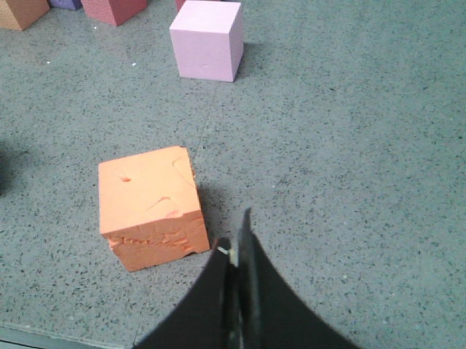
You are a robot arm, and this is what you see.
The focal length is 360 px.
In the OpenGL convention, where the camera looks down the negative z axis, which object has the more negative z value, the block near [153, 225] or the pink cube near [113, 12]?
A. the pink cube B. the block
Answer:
A
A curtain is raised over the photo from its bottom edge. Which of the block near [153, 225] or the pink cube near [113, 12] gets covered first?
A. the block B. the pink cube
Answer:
A
